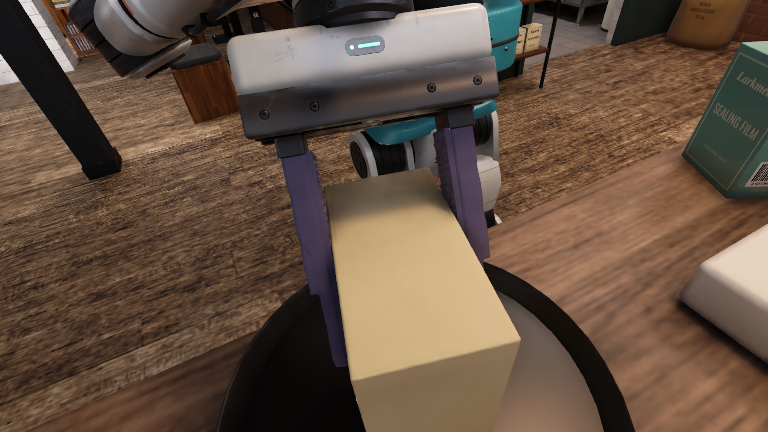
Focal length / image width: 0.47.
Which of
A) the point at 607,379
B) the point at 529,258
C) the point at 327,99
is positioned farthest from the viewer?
the point at 529,258

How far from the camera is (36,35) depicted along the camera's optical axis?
194.6cm

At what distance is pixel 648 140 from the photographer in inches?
87.90

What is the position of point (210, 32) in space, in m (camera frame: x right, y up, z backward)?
(-2.277, 2.409, -4.875)

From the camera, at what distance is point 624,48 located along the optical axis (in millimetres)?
3377

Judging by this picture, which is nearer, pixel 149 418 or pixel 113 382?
pixel 149 418

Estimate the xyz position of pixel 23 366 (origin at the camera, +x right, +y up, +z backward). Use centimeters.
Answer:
(-136.2, -56.8, -140.3)

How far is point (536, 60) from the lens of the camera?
3314mm

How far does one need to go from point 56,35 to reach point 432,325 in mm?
5521

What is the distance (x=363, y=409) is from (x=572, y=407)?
0.814 ft

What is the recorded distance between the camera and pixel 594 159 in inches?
83.78

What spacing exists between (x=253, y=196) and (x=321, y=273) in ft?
6.676

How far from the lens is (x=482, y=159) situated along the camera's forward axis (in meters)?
1.021

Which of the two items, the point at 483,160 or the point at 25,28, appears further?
the point at 25,28

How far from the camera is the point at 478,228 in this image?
207 mm

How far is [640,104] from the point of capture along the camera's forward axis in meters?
2.572

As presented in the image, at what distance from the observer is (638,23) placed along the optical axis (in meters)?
3.390

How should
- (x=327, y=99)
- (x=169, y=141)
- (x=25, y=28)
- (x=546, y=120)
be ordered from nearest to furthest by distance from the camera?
1. (x=327, y=99)
2. (x=25, y=28)
3. (x=546, y=120)
4. (x=169, y=141)

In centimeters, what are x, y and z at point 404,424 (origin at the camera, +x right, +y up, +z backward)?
(1.0, -10.1, -18.0)

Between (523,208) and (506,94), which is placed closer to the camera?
(523,208)

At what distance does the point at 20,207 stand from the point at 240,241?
4.889ft

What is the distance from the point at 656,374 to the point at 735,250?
0.489ft

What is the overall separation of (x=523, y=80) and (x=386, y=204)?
3208 mm
